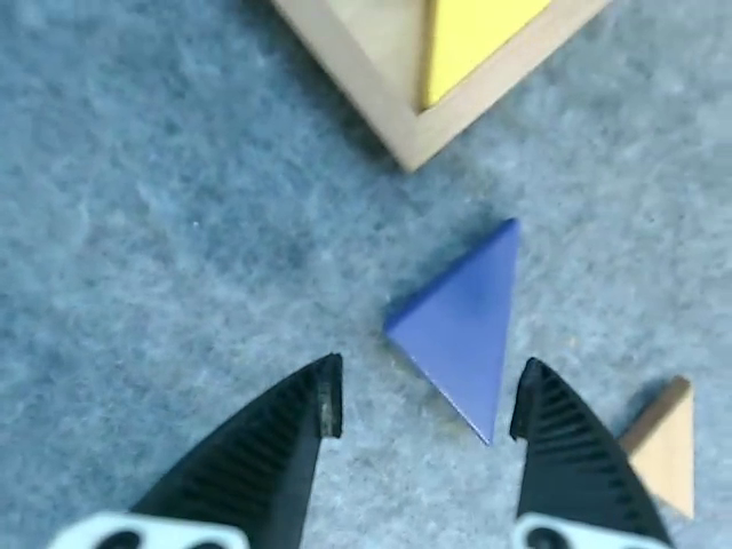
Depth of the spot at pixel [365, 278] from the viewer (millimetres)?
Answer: Approx. 146 millimetres.
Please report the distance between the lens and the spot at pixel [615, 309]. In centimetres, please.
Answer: Approx. 15.8 centimetres.
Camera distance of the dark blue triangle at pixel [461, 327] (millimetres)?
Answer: Approx. 145 millimetres.
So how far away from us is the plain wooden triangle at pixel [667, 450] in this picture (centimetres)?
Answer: Approx. 16.0 centimetres.
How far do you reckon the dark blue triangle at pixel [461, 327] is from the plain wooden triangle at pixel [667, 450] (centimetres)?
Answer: Approx. 7.8 centimetres.
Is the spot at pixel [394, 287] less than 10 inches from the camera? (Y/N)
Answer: Y.
